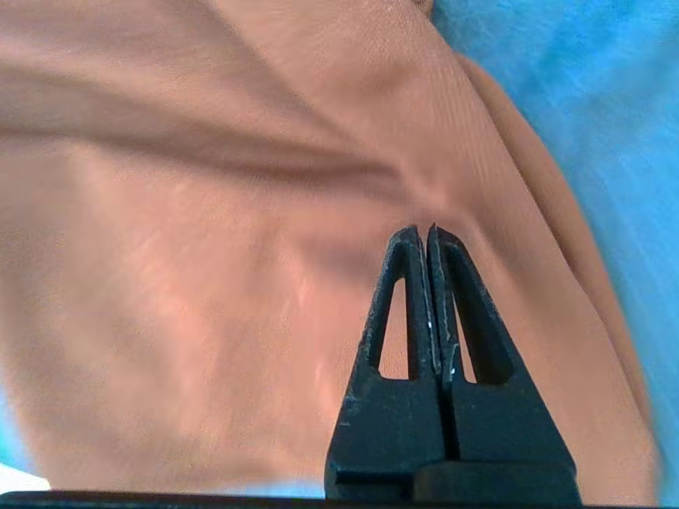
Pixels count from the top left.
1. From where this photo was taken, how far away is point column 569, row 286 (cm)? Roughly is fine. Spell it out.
thirteen centimetres
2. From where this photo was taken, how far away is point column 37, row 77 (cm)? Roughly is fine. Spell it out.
sixteen centimetres
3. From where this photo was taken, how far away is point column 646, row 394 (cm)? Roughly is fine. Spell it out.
thirteen centimetres
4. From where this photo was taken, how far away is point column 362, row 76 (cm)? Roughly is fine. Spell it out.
thirteen centimetres
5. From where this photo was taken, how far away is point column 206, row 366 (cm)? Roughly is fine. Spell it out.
seventeen centimetres
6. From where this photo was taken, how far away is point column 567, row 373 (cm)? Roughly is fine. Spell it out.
fourteen centimetres
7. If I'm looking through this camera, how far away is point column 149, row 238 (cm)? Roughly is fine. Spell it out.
seventeen centimetres
